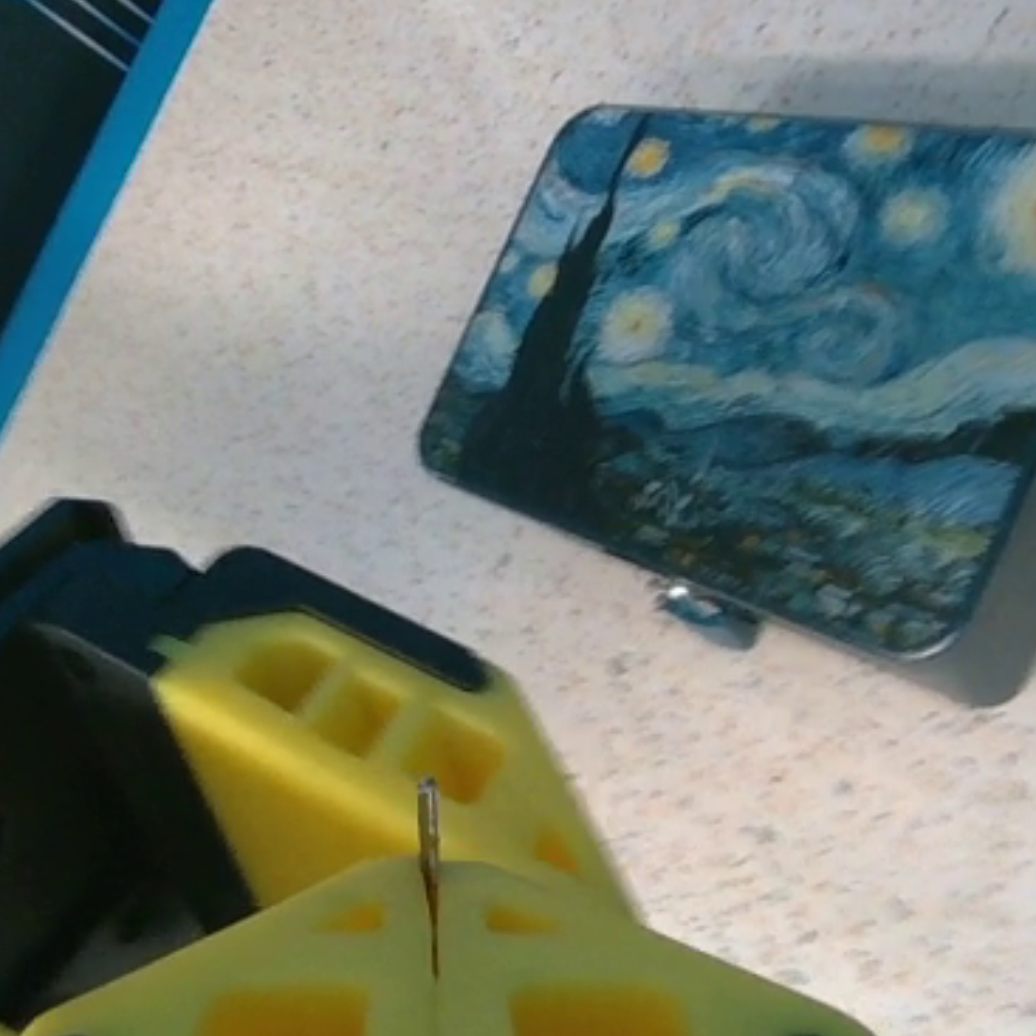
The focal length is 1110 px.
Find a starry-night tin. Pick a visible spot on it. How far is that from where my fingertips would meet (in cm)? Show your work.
Where the fingertips would meet: pixel (438, 921), depth ≈ 9.3 cm
Starry-night tin: pixel (828, 371), depth ≈ 27.1 cm
Ahead = object depth - fingertip depth = 27.1 - 9.3 = 17.8 cm
Right of the fingertips ≈ 9.9 cm
Down from the fingertips ≈ -6.9 cm
Distance = √(ahead² + right² + down²) = √(17.8² + 9.9² + (-6.9)²) = 21.5 cm
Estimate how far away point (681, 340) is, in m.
0.301
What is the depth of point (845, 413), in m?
0.265
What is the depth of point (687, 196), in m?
0.314
